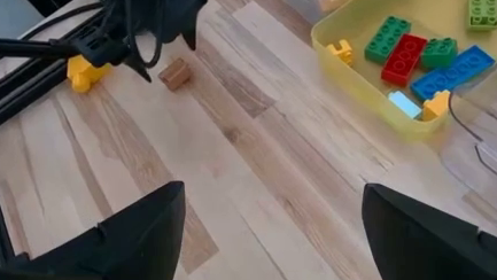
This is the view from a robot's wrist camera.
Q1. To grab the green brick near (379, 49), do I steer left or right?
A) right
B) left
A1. A)

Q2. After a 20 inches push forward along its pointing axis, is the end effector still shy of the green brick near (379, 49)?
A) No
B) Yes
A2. A)

